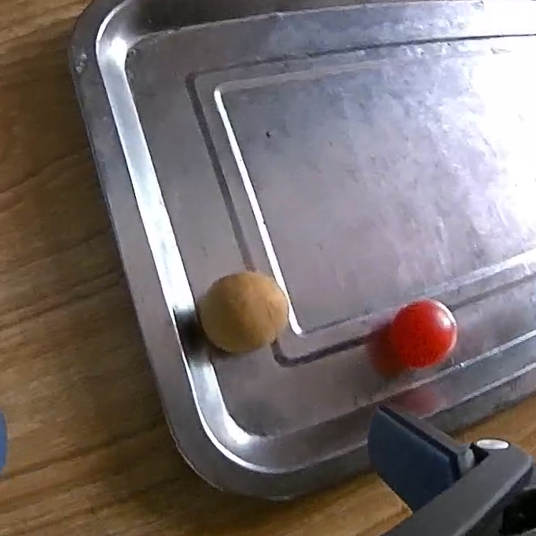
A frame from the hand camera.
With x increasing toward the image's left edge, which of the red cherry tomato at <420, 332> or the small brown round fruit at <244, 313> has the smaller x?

the red cherry tomato

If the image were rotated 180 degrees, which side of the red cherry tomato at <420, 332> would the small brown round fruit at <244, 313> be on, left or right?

right

